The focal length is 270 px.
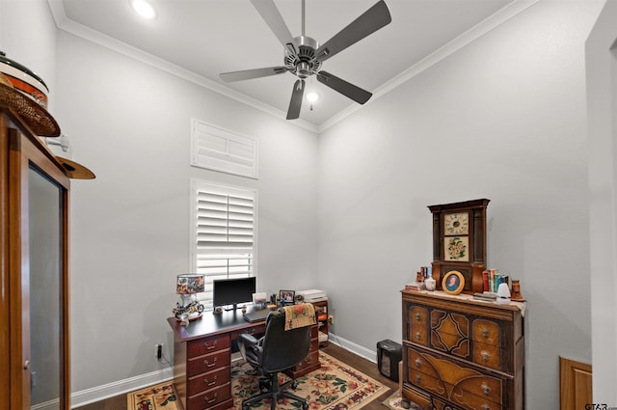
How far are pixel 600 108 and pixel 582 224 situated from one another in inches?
65.9

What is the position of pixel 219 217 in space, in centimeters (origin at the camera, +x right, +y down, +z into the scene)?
(-112, 16, 332)

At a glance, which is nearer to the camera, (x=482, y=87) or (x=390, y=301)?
(x=482, y=87)

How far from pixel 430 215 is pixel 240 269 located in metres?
2.38

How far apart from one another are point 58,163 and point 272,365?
6.69ft

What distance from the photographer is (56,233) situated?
124 centimetres

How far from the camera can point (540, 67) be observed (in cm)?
214

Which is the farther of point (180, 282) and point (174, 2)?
point (180, 282)

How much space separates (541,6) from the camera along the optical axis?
83.9 inches

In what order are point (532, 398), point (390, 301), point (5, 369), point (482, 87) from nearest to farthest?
point (5, 369) → point (532, 398) → point (482, 87) → point (390, 301)

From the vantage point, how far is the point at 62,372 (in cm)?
128

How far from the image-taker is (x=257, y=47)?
2764 mm

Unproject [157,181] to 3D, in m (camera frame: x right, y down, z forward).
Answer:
(-1.66, -0.25, 2.92)

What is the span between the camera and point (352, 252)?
3.71m

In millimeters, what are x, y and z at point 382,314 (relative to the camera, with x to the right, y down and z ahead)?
(903, 1333, 3248)

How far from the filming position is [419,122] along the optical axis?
299cm

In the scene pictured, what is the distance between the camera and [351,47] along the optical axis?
9.07ft

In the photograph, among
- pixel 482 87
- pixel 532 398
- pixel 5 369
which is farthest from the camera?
pixel 482 87

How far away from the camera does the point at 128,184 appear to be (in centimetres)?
274

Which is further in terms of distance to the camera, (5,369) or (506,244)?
(506,244)

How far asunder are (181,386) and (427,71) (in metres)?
3.97

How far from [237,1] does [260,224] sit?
2.46 metres

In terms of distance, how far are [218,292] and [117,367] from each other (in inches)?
43.5
